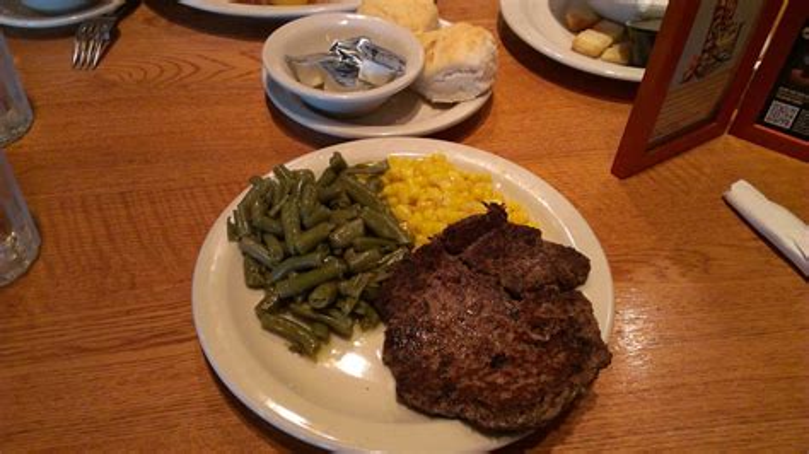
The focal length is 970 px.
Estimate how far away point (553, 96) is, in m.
0.764
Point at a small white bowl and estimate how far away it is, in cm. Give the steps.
Position in the image: (321, 43)
Edge pixels: (261, 55), (422, 62)
Apparent size = √((422 - 261)² + (62 - 55)²) = 161 px
Actual size ≈ 12.1 cm
Depth = focal length · actual size / apparent size = 970 · 12.1 / 161 = 72.9 cm
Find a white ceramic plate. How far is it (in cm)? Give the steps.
Position in the image: (381, 118)
Edge pixels: (279, 110), (478, 110)
Apparent size = 478 - 279 = 199 px
Actual size ≈ 14.8 cm
Depth = focal length · actual size / apparent size = 970 · 14.8 / 199 = 72.1 cm
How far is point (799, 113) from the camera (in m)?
0.691
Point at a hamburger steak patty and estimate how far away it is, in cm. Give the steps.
Position in the image: (490, 326)
Edge pixels: (383, 287), (605, 366)
Apparent size = √((605 - 383)² + (366 - 287)²) = 236 px
Actual size ≈ 13.1 cm
Depth = focal length · actual size / apparent size = 970 · 13.1 / 236 = 53.8 cm
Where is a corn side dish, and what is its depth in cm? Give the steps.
Position in the image: (439, 195)
Edge pixels: (384, 186), (521, 207)
Apparent size = √((521 - 384)² + (207 - 186)²) = 139 px
Actual size ≈ 9.1 cm
Depth = focal length · actual size / apparent size = 970 · 9.1 / 139 = 63.5 cm
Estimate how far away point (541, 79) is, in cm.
78.2
